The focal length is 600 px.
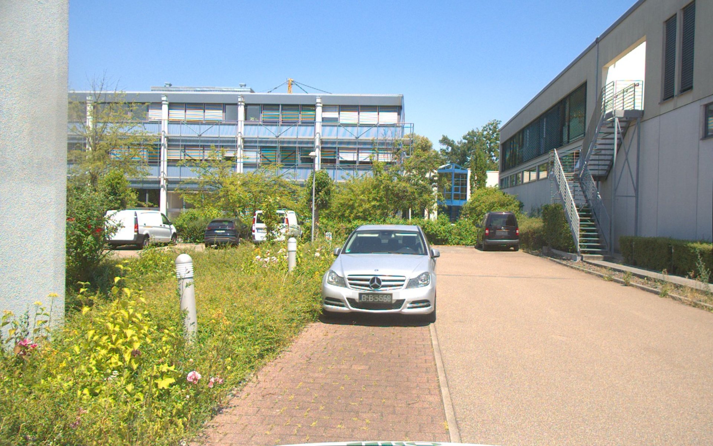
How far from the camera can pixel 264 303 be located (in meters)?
7.34

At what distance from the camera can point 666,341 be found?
8128 mm

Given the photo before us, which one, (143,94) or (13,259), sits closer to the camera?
(13,259)

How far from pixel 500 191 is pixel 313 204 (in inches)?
881

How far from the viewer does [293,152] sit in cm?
5209

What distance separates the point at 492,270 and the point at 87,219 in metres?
11.9

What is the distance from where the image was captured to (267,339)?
6727 millimetres

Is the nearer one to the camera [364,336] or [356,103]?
[364,336]

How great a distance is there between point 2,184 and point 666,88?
19.8 m

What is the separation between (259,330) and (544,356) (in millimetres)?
3328

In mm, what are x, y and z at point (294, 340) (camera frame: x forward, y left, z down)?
(7594, 864, 1460)

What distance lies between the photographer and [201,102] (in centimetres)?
4625

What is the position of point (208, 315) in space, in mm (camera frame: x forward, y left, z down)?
(6605, 1695, 1010)

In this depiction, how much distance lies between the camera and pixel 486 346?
24.7 feet

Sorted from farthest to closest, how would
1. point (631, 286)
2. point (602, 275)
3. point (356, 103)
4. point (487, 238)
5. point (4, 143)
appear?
1. point (356, 103)
2. point (487, 238)
3. point (602, 275)
4. point (631, 286)
5. point (4, 143)

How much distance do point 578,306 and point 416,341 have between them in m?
4.88

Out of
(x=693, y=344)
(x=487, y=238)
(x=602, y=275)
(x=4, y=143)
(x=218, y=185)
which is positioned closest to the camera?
(x=693, y=344)

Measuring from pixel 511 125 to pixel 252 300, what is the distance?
46.4 metres

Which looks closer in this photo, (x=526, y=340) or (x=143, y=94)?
(x=526, y=340)

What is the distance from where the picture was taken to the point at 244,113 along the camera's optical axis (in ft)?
152

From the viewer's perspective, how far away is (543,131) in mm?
39894

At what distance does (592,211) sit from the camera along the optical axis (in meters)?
26.8

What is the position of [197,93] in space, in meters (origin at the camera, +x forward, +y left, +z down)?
(54.02, 14.90, -10.84)
